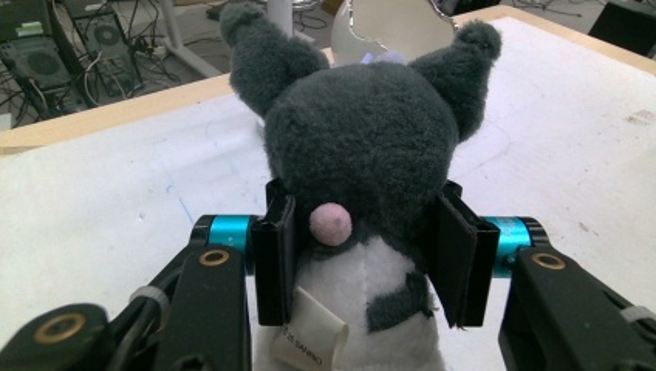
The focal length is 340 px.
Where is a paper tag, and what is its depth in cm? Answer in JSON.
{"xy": [308, 343], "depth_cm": 7.7}
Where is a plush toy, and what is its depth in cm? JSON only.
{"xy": [367, 125], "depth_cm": 8.0}
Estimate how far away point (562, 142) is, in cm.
37.0
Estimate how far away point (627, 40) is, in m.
1.65
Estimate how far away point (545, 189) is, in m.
0.32
